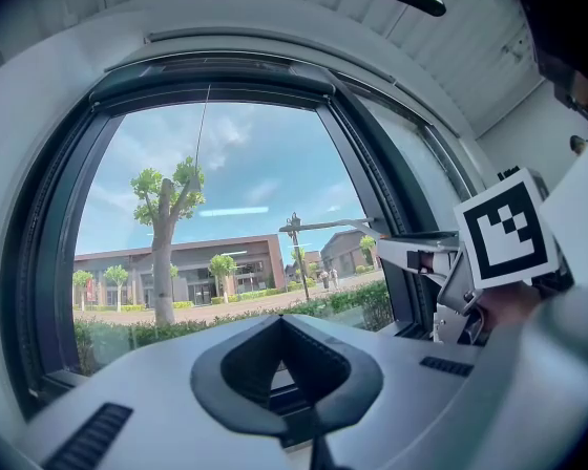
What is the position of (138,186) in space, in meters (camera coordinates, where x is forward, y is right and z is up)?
(0.257, -0.352, 0.115)

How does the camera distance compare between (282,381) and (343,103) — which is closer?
(282,381)

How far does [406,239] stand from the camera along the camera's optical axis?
0.554 ft

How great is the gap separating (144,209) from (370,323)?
0.56 m

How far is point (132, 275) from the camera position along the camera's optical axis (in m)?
0.21

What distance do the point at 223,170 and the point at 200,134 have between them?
14.9 cm

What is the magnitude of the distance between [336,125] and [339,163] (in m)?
0.13

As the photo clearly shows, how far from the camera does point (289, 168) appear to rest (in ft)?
1.32

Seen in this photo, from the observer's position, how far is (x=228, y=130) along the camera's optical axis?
38.0 centimetres

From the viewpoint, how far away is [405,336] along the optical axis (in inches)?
10.01

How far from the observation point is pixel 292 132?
0.45 m

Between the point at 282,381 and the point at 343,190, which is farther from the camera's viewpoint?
the point at 343,190

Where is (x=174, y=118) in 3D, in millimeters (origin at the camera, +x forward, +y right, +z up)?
(337, -350, 359)

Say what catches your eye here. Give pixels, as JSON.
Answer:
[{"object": "blade", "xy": [327, 223]}]

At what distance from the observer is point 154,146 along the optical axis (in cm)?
29.6

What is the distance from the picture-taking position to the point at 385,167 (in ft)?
1.20

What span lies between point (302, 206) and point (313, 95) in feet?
1.35

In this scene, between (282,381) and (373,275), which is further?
(373,275)
